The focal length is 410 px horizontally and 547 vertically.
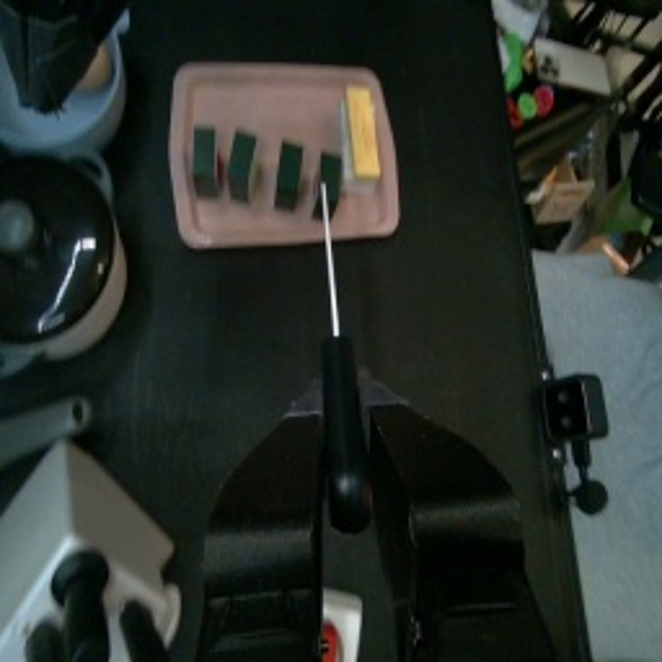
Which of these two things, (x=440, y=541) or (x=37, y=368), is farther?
(x=37, y=368)

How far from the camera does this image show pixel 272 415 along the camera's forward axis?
0.363 m

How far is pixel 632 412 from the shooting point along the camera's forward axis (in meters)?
0.459

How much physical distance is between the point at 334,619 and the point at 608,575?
29.5 cm

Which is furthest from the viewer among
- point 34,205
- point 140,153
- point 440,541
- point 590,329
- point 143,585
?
point 590,329

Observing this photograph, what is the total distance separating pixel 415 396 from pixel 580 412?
15.5 centimetres

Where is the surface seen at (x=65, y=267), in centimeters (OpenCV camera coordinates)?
(-18.3, -3.4, 27.7)

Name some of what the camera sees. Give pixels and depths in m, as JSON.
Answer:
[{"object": "pink tray", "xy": [262, 228], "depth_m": 0.395}]

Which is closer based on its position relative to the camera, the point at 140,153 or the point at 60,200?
the point at 60,200

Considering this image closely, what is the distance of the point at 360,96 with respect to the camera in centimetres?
41.9

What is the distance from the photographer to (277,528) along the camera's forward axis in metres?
0.072

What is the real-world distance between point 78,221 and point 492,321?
37.9 centimetres

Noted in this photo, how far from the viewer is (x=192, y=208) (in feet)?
1.249

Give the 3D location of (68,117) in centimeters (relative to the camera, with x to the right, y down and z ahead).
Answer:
(-23.6, -14.6, 35.9)

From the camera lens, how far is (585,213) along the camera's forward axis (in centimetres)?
90.0

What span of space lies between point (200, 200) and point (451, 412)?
288 millimetres

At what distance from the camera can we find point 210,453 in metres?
0.346

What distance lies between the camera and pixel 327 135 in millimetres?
431
